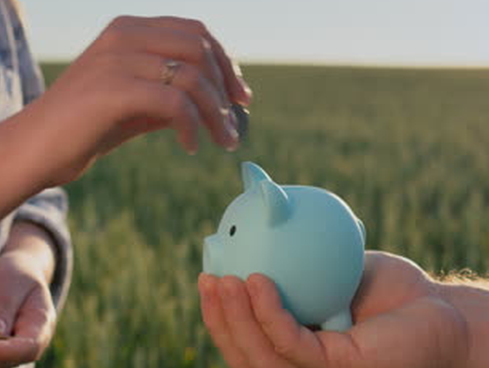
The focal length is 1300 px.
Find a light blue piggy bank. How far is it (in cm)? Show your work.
Position in the image: (293, 247)
Endpoints: (232, 202), (353, 293)
Size in pixels = √((353 - 232)² + (293 - 202)²) = 151 px
Actual size ≈ 9.0 cm
Distance from the camera = focal length × actual size / size in pixels = 1300 × 9.0 / 151 = 77.5 cm
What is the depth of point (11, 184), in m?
0.68
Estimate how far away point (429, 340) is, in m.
0.76
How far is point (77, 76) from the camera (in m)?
0.67
